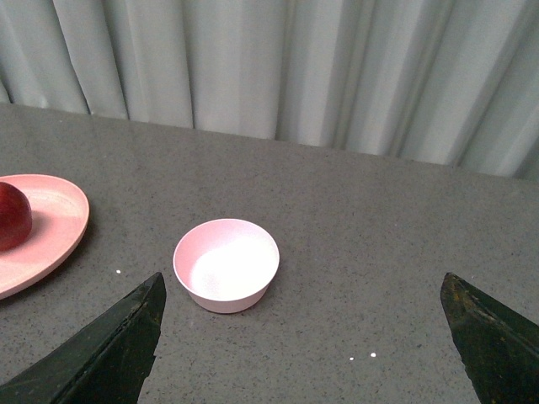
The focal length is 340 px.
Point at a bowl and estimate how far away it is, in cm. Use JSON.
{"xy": [225, 261], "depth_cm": 43.5}
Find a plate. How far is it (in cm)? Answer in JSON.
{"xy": [59, 204], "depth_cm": 49.2}
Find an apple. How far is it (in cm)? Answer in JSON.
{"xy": [15, 210], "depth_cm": 40.5}
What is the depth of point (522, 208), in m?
0.572
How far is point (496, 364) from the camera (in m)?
0.078
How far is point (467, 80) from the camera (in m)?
0.581
